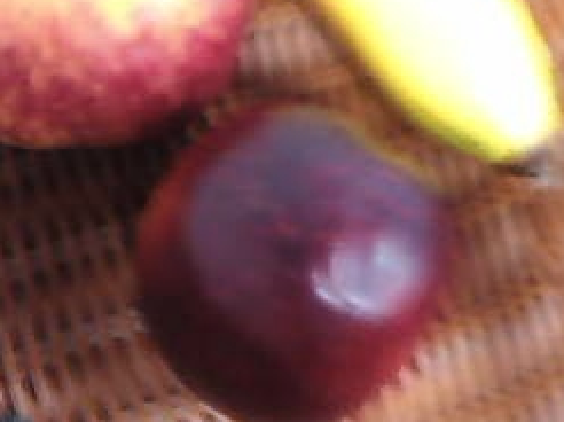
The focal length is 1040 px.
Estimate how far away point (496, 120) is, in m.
0.22
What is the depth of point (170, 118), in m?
0.21
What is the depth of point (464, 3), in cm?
22.7
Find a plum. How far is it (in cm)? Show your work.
Pixel: (292, 262)
Edges: (161, 182), (412, 359)
Span in the image = sqrt((412 - 161)**2 + (359 - 182)**2) = 307 px
Real span ~ 5.9 cm
Distance from the camera = focal length * real span / span in the image = 1040 * 5.9 / 307 = 20.0 cm
